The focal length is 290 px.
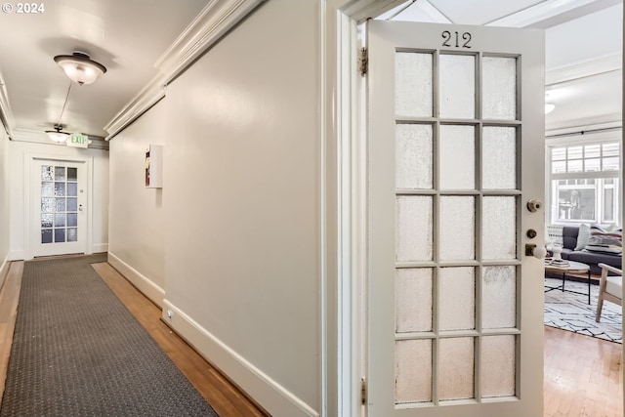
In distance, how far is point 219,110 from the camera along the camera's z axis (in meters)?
2.10

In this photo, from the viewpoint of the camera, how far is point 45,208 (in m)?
5.89

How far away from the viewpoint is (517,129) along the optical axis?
1482 mm

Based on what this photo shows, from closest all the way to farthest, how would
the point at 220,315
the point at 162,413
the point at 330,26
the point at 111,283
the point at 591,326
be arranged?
the point at 330,26, the point at 162,413, the point at 220,315, the point at 591,326, the point at 111,283

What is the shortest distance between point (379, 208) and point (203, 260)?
153 cm

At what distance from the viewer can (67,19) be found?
7.00ft

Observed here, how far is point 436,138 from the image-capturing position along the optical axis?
144cm

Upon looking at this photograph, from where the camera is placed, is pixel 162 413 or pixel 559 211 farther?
pixel 559 211

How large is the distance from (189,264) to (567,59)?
417cm

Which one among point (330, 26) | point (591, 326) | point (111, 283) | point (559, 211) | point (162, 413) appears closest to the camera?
point (330, 26)

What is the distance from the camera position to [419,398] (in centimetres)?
143

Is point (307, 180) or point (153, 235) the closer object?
point (307, 180)

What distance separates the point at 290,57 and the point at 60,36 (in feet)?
7.16

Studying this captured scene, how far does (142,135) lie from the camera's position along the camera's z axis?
386cm

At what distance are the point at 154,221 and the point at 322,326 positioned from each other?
9.40 ft

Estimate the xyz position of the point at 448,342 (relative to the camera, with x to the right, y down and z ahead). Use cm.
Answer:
(67, 66, 146)

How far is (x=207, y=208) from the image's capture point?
7.29ft

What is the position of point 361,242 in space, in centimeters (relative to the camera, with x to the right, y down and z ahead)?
(23, 16, 137)

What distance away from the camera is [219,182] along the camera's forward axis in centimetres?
208

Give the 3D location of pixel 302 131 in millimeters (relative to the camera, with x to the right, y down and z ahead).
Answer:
(-50, -379, 1447)

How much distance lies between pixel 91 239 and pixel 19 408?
5.67m

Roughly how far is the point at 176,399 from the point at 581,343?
3.20 meters

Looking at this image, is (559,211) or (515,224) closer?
(515,224)
